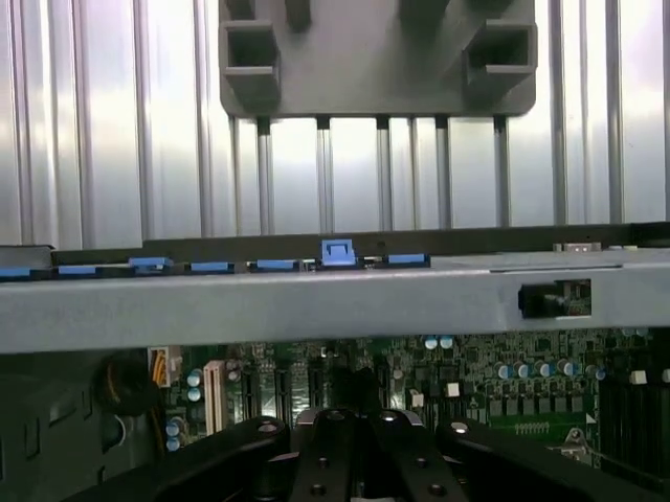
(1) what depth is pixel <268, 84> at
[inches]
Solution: I'd estimate 9.7 inches.
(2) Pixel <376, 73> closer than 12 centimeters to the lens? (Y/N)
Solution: N
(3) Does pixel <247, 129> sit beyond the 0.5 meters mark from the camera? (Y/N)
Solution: N
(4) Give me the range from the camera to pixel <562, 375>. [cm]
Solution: Pixel <562, 375> sits about 25.9 centimeters away.
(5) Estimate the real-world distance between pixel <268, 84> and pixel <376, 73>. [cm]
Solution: Best guess: 7.4 centimeters.
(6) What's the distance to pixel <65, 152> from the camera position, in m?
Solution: 0.269 meters.
